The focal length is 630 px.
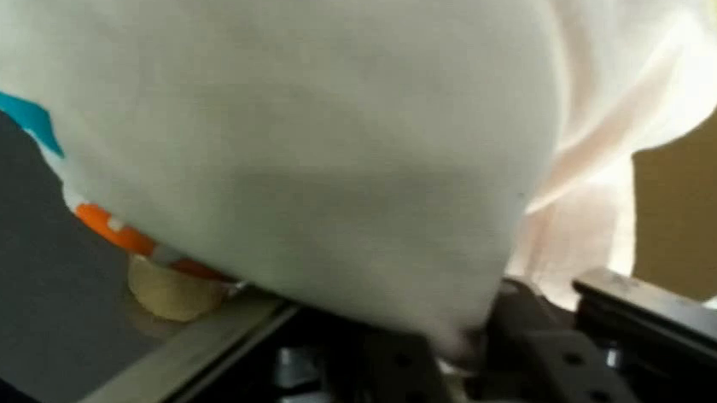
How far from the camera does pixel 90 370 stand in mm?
1938

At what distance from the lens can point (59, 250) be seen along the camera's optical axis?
1.633 metres

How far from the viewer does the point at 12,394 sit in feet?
6.341

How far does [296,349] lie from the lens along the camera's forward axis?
0.116 meters

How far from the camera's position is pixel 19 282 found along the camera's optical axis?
5.540 ft

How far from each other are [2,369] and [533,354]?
2.191 m

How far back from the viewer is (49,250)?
162.9 cm

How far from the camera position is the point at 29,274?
5.497ft

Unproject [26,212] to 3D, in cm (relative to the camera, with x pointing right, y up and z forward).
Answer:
(-85.6, -2.8, 155.0)

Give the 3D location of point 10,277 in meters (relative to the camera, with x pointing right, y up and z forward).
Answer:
(-0.971, -0.214, 1.673)

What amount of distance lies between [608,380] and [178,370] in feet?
0.214

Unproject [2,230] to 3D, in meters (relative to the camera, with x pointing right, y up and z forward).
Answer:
(-0.935, -0.075, 1.574)

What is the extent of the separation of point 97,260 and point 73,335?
1.072 ft

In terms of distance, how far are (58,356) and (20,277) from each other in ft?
1.131

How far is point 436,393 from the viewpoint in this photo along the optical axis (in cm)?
9.1

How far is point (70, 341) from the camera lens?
6.065 feet
